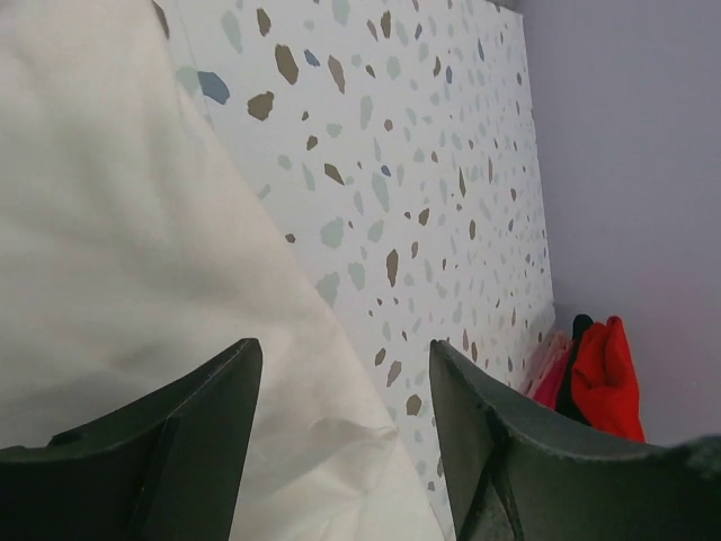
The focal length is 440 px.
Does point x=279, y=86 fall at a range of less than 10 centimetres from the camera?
no
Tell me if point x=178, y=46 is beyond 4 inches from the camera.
yes
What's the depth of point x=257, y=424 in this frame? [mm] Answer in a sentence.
The camera is separated from point x=257, y=424 by 195 millimetres.
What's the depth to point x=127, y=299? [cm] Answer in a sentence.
Point x=127, y=299 has a depth from the camera of 15.6 centimetres.
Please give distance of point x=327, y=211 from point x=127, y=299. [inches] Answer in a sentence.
distance from point x=327, y=211 to point x=127, y=299 is roughly 4.6 inches
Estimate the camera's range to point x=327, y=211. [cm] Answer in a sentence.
Measured from the camera, point x=327, y=211 is 24.4 centimetres away.
